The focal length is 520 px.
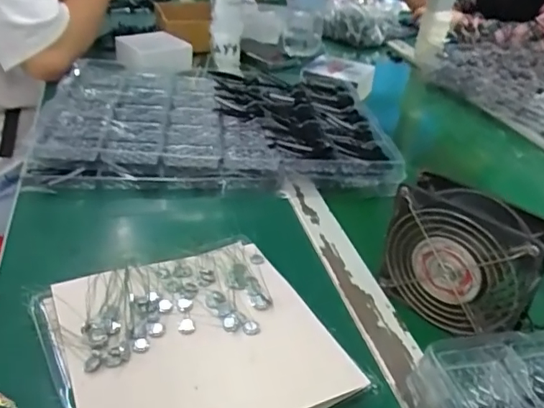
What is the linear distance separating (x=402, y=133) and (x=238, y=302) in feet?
3.187

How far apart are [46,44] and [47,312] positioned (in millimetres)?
597

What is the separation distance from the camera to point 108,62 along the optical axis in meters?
0.859

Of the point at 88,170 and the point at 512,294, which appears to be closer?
the point at 512,294

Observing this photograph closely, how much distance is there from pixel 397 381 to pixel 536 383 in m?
0.093

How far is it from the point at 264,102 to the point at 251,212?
0.217 m

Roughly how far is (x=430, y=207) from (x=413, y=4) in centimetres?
143.5

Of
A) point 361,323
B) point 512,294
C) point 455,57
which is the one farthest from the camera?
point 455,57

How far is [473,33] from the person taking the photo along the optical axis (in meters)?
1.392

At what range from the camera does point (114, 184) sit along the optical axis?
59.5cm

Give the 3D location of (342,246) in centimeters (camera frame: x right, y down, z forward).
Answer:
(7.2, 4.3, 54.6)

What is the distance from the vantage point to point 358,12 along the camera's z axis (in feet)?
4.586

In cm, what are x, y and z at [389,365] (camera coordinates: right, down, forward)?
(9.2, 12.6, 41.7)

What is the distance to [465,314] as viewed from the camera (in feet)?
1.481

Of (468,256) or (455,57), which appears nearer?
(468,256)

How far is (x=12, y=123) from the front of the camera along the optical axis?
0.919 meters

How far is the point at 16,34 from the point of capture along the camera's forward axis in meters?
0.834

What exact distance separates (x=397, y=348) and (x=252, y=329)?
12.2cm

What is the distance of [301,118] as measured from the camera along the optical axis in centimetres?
76.0

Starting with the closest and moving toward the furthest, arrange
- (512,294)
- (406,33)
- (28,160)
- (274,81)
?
(512,294) → (28,160) → (274,81) → (406,33)

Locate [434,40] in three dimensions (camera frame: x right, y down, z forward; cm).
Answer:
(35.3, -35.7, 116.9)

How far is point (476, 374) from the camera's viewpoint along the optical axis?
362 mm
